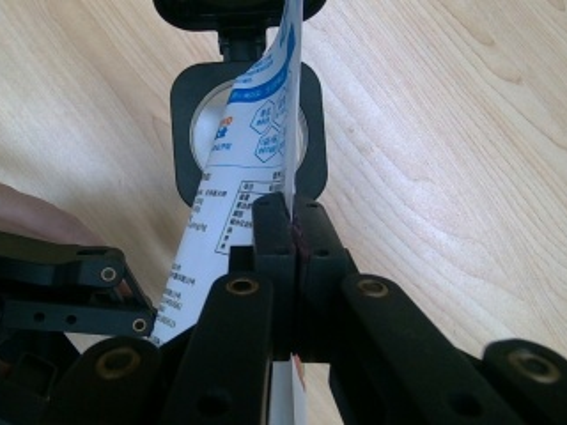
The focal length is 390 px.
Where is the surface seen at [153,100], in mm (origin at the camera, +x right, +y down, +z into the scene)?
(-90, -77, 258)

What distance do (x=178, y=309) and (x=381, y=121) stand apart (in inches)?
7.89

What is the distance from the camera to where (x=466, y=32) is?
28.3 centimetres

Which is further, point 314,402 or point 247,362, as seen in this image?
point 314,402

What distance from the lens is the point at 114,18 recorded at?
255 mm

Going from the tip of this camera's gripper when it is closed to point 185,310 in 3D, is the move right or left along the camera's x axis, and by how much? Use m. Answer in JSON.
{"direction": "left", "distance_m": 0.035}

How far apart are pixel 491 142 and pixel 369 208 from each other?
0.329 feet

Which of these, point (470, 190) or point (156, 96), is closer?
point (156, 96)

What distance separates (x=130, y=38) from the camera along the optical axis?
25.6 centimetres

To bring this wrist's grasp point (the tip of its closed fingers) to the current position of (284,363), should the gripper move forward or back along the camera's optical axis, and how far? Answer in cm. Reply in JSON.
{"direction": "back", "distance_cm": 2.7}

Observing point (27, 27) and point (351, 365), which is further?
point (27, 27)

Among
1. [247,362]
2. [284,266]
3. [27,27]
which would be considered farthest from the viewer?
[27,27]

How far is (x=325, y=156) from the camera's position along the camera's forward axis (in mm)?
188

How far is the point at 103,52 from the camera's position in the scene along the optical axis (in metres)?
0.25

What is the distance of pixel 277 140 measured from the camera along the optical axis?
13.6 cm

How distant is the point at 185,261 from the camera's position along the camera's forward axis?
148mm

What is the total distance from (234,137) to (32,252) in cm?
8.1

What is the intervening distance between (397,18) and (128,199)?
0.23 m

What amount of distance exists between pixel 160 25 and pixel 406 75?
0.17 metres

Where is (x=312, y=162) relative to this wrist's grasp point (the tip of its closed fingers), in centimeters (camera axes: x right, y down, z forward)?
(1.4, -3.1, 7.5)

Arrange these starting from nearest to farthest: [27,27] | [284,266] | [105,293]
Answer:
1. [284,266]
2. [105,293]
3. [27,27]

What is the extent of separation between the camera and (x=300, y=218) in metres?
0.10

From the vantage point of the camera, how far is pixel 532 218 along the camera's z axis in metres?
0.29

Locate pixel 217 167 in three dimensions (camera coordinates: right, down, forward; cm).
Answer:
(-2.7, -1.8, 15.4)

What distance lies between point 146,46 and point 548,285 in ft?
1.09

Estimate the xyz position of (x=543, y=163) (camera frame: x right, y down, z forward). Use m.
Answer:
(0.185, -0.035, 0.290)

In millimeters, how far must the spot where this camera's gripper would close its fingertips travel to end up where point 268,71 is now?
70
